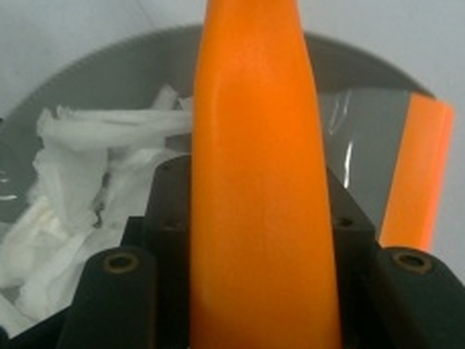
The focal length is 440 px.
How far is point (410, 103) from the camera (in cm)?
15.8
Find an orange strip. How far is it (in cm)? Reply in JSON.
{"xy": [421, 176], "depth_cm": 15.0}
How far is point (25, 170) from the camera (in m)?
0.17
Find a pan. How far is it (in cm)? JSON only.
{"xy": [119, 62], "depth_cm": 16.1}
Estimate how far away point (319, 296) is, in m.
0.07
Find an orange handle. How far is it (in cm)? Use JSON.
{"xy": [257, 76], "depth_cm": 8.3}
